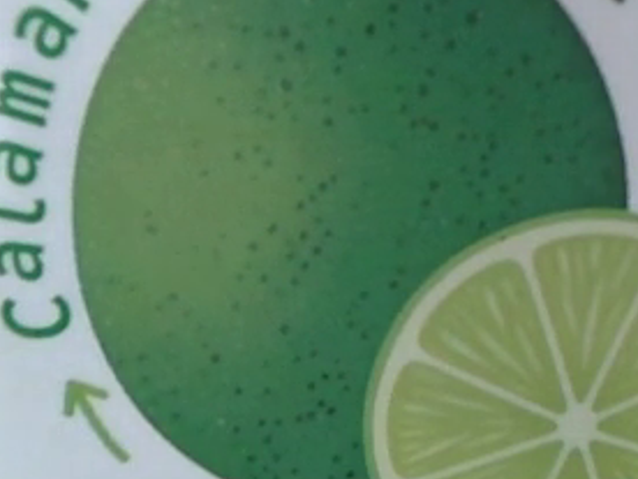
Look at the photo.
- What's the range from the camera to the point at x=250, y=21? Measure in mm. Digits only.
= 44
- I need to know if the lime-print label at x=440, y=241 is closer than 70 millimetres to the camera.
= Yes
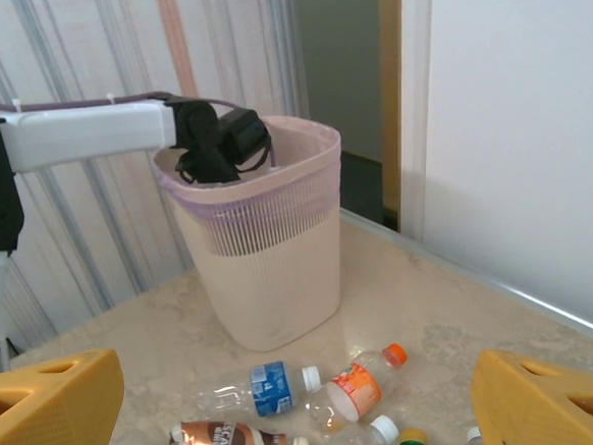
- What's the range from the camera to the point at x=319, y=345? Measure in mm. Digits only.
= 633
- I need to know if the bin at x=275, y=257 is closer than 260 millimetres to the camera.
= No
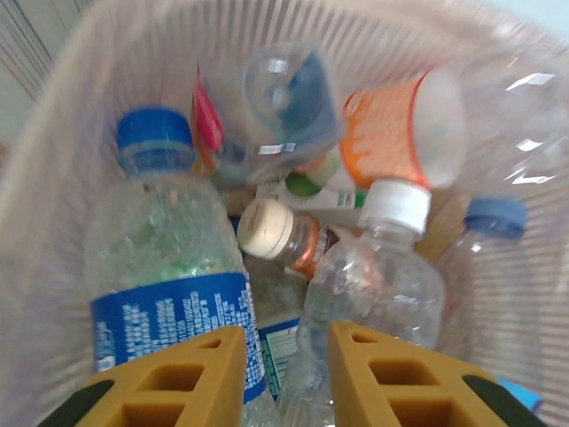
- What's the range from the camera to the orange-labelled bottle at x=400, y=133? Measure in mm. Digits only.
= 165
- I need to know if the blue-capped bottle at x=164, y=258 is closer than 220 millimetres to the camera.
= Yes
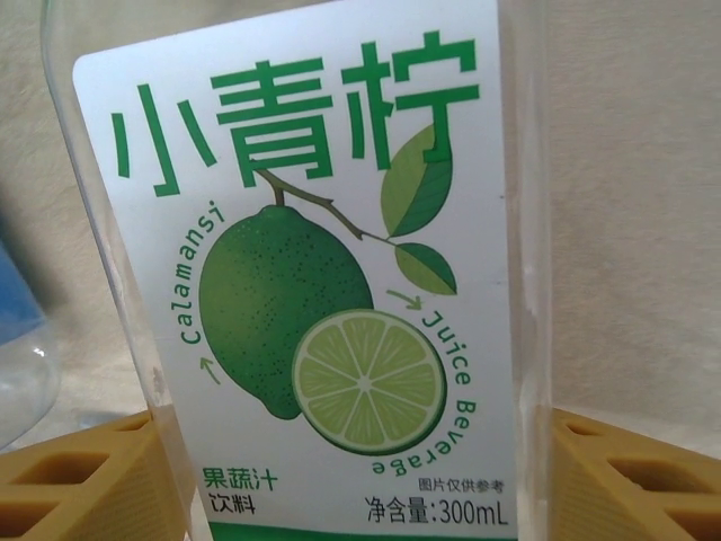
- What's the range from the camera to the point at x=199, y=42? Measure in mm. Digits only.
= 54
- I need to know if the point at x=690, y=463 is closer than 40 millimetres to the camera.
= No
